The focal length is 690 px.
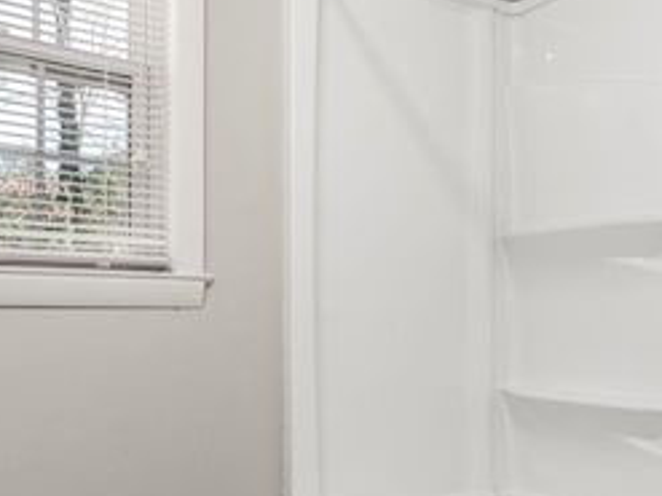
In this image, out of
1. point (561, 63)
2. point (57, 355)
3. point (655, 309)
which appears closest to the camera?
point (57, 355)

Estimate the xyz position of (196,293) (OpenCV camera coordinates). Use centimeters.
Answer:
(-31, 12, 168)

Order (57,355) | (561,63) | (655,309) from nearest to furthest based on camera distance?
(57,355)
(655,309)
(561,63)

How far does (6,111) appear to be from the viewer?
5.07ft

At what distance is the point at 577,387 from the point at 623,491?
32 centimetres

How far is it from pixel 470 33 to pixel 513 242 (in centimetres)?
68

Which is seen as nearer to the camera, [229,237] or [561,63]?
[229,237]

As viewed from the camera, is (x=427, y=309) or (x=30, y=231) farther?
(x=427, y=309)

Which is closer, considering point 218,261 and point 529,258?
point 218,261

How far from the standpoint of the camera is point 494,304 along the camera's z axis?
2.21 metres

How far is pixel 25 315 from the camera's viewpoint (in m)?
1.49

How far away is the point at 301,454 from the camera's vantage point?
176cm

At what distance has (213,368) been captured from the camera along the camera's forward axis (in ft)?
5.59

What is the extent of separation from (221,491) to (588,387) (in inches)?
42.4

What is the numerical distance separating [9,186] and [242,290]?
1.83ft

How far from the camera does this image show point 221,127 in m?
1.76

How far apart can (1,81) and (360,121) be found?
0.89 meters

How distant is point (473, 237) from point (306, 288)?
0.65 meters

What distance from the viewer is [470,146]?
2212mm

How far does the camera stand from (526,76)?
2.23m

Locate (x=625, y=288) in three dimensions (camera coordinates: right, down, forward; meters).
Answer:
(0.83, 0.12, 1.87)

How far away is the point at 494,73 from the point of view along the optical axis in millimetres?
2264

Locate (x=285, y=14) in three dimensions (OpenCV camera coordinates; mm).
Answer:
(-106, -591, 1874)
